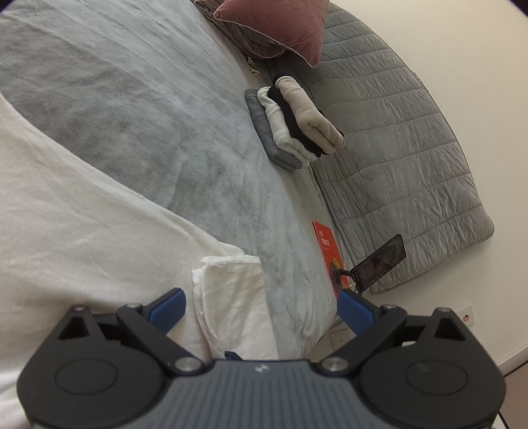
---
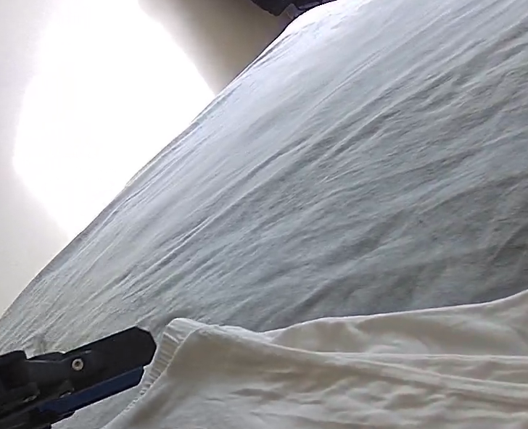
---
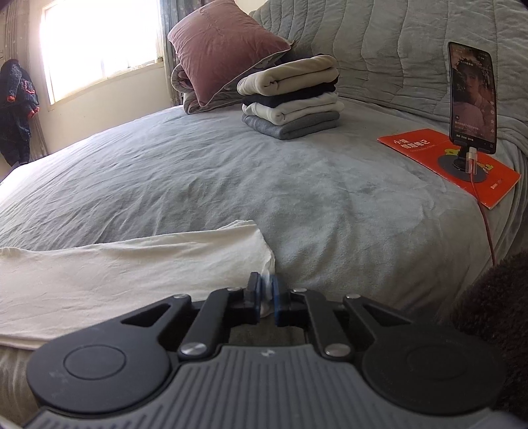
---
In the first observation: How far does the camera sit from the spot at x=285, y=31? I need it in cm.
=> 68.5cm
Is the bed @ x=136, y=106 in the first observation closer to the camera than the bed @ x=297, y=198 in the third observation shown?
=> yes
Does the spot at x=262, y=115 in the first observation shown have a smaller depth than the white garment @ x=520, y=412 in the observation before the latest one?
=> no
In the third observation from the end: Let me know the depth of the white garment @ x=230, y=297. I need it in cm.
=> 18.3cm
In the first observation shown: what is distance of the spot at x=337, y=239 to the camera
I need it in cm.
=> 75.1cm
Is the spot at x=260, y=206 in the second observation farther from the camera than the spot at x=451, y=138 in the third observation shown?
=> yes
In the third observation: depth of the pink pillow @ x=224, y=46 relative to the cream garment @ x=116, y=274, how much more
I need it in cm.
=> 56.0cm
